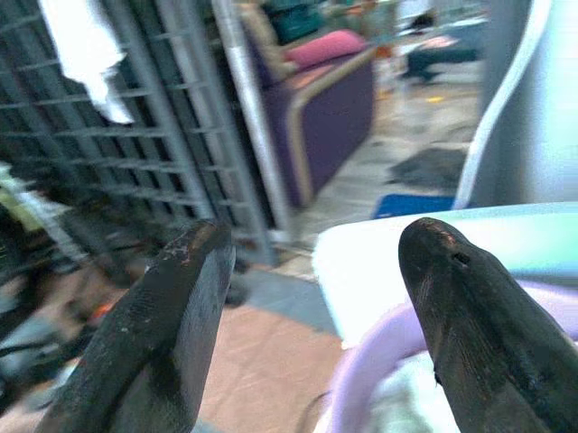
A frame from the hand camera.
I want to know how far the spot at (146, 280) is from the camera.
about 6.9 cm
What is the distance between the spot at (237, 92) and the spot at (558, 107), measured point to point?
about 77.6 cm
Tell me the distance from the viewpoint to the spot at (481, 310).
about 6.5 cm
The spot at (222, 67) or the spot at (558, 107): which one is farther away from the camera?
the spot at (222, 67)
depth from camera for the spot at (240, 101)
about 107.1 cm
Is the spot at (541, 237) farther from the camera than the spot at (237, 92), or is it the other way around?
the spot at (237, 92)
Distance, the spot at (222, 67) to the spot at (481, 310)?
about 105.4 cm
what's the real distance the spot at (240, 101) to the spot at (146, 280)
about 107.1 cm
